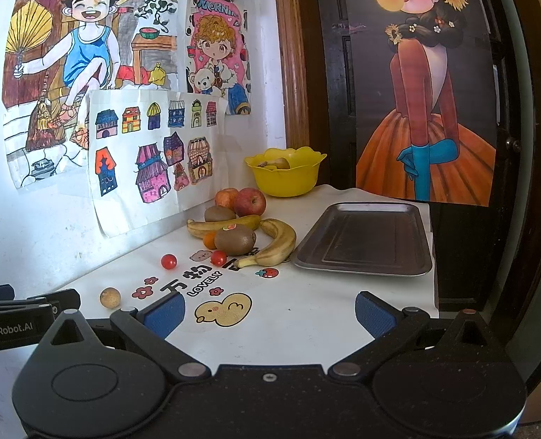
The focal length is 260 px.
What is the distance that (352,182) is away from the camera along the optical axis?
3.317 ft

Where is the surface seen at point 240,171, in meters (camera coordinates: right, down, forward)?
(-0.085, -0.136, 0.742)

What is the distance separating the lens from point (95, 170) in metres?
0.37

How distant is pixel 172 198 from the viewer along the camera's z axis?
0.53 m

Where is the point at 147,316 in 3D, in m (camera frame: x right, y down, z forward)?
(-0.048, 0.038, 0.091)

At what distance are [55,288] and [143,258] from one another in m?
0.18

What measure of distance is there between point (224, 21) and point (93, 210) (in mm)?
588

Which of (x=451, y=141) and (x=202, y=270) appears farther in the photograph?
(x=451, y=141)

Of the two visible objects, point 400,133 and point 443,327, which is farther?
point 400,133

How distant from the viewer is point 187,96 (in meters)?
0.53

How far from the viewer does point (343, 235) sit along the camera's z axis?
473 millimetres

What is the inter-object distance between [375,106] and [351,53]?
22.8cm

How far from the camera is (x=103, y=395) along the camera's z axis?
38 mm

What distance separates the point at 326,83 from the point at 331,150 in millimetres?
267

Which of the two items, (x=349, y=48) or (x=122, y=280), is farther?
(x=349, y=48)

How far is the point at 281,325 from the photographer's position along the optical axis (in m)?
0.27

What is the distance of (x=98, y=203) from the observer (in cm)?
38.6

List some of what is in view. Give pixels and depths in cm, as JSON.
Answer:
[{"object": "metal tray", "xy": [366, 240], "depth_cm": 44.5}, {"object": "big kiwi", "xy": [235, 240], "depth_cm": 40.6}, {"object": "small orange fruit", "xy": [209, 241], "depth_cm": 45.1}, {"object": "curved banana", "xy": [276, 247], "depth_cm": 39.2}, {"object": "yellow bowl", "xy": [285, 178], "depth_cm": 66.3}, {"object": "bench", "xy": [302, 326], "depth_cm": 26.7}]
